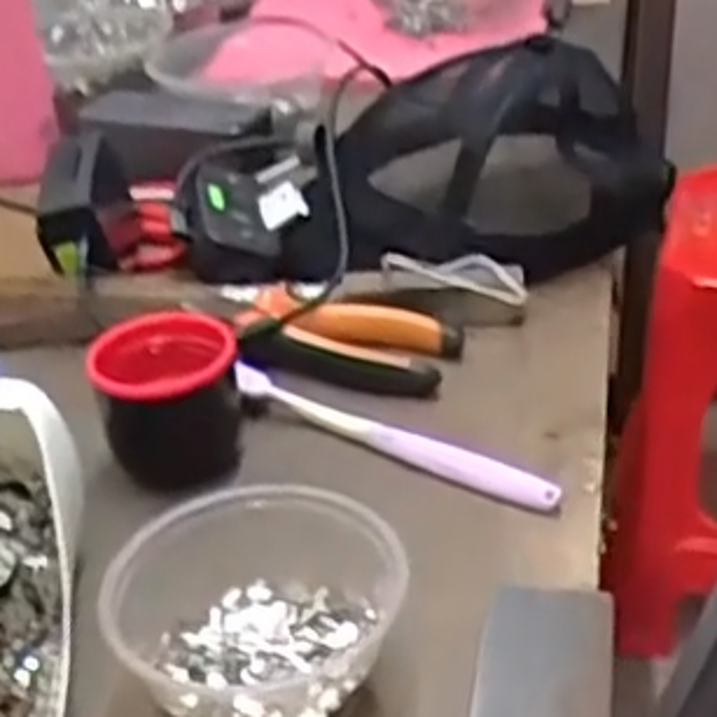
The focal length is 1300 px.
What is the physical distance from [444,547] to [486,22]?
678 mm

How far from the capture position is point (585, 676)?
18.48 inches

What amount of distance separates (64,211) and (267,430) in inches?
7.23

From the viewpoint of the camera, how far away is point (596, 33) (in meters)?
1.172

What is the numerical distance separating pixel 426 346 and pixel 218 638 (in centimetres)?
22.4

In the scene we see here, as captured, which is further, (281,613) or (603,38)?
(603,38)

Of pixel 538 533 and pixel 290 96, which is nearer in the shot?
pixel 538 533

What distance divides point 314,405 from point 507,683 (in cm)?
19.8

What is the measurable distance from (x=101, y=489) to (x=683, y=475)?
34.57 inches

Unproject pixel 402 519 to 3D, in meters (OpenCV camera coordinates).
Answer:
(0.020, 0.070, 0.571)

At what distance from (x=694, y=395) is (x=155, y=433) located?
81.6 centimetres

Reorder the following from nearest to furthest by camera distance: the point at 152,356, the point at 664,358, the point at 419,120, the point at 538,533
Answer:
the point at 538,533, the point at 152,356, the point at 419,120, the point at 664,358

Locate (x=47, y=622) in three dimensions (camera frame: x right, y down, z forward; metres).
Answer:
(-0.115, 0.098, 0.486)

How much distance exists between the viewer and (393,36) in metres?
1.064

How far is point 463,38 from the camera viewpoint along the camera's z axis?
1.104 metres

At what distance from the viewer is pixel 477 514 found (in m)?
0.562

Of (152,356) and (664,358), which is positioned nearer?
(152,356)

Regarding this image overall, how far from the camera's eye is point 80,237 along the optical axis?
2.331ft

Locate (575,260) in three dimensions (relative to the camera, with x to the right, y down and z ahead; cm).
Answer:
(12.0, -5.4, 71.9)

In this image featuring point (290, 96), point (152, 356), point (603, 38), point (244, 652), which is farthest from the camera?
point (603, 38)

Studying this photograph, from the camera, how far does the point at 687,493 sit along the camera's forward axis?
1356 millimetres

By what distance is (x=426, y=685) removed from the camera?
1.591 feet

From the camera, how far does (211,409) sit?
621mm
